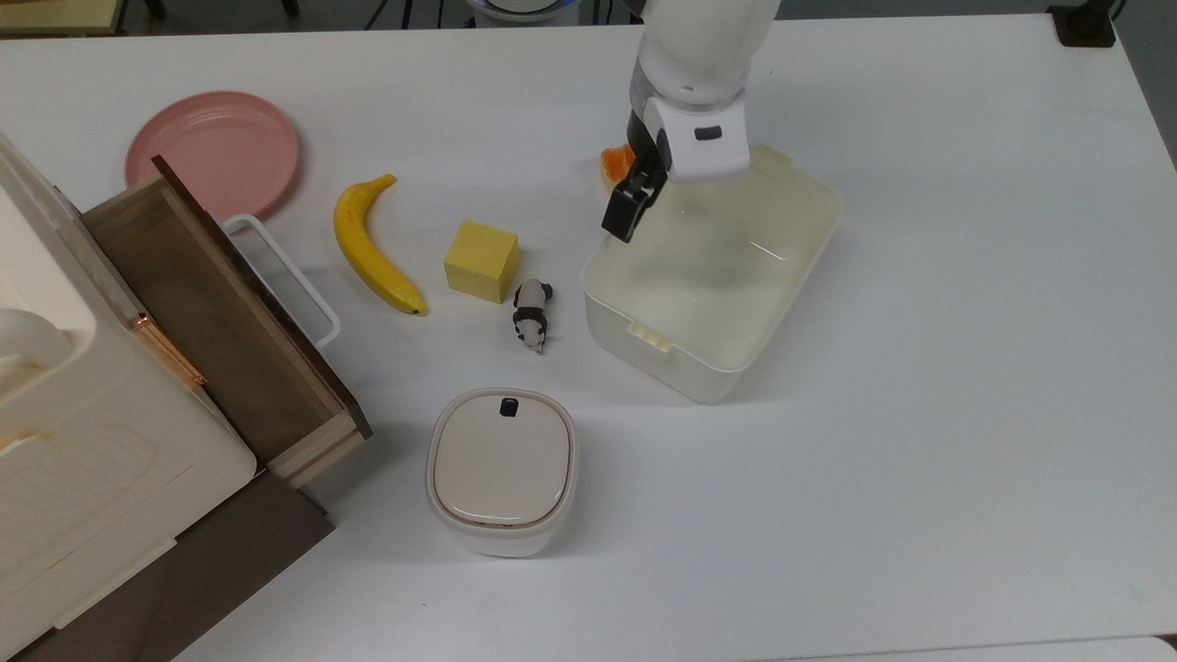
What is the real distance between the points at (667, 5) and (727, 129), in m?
0.115
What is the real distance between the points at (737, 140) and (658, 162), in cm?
8.9
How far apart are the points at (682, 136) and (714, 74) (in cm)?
5.3
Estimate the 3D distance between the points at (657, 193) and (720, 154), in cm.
13.0
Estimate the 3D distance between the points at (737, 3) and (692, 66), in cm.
6.4
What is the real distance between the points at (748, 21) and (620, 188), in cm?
20.8
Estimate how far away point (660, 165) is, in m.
0.708
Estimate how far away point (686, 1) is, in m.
0.539
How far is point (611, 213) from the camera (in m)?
0.747
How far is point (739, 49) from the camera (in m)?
0.567
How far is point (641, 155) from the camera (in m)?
0.713
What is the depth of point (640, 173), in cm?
73.3
